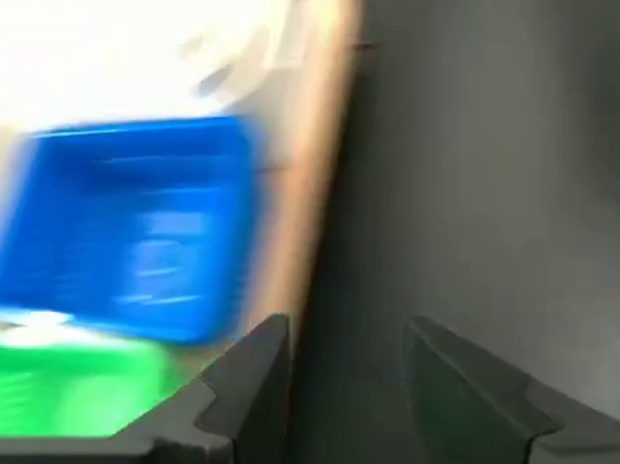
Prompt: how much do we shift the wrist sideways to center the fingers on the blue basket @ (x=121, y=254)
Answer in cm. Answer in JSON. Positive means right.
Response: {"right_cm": -12.9}

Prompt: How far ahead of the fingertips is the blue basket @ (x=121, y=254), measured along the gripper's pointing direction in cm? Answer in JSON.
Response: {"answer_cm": 20.3}

